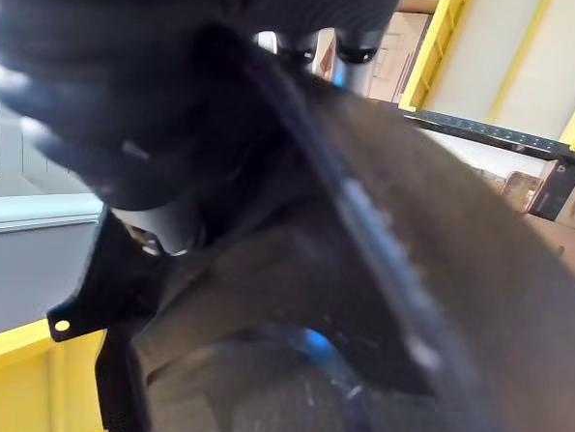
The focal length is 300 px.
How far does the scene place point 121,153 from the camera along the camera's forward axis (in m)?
0.077

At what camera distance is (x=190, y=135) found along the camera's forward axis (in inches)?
3.40

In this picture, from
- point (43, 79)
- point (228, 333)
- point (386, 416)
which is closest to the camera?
point (43, 79)

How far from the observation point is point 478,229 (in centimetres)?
7.1

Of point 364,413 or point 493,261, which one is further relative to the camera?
point 364,413

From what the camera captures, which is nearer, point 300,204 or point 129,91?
point 129,91

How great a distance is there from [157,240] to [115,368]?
0.103 meters

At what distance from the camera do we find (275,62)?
0.257 feet

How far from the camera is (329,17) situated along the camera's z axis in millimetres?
84

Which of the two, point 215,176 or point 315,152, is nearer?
point 315,152

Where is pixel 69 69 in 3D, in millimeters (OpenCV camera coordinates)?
(-43, -29, 59)

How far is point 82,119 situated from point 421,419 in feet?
0.386

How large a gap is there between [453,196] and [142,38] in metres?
0.076

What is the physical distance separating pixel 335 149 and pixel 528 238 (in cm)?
4.9

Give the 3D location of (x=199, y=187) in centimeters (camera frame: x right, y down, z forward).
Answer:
(-3.0, -1.0, 10.3)

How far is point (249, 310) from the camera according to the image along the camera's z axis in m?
0.123

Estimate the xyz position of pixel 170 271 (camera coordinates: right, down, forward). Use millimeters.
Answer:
(-55, 26, 140)

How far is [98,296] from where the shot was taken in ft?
0.468

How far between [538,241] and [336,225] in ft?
0.168

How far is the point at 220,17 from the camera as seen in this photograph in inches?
2.77

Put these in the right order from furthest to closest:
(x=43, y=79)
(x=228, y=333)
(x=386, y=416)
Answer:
(x=228, y=333) → (x=386, y=416) → (x=43, y=79)

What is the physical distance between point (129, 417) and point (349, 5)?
20.8 centimetres

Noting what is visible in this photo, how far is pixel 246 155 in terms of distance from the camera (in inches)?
4.08
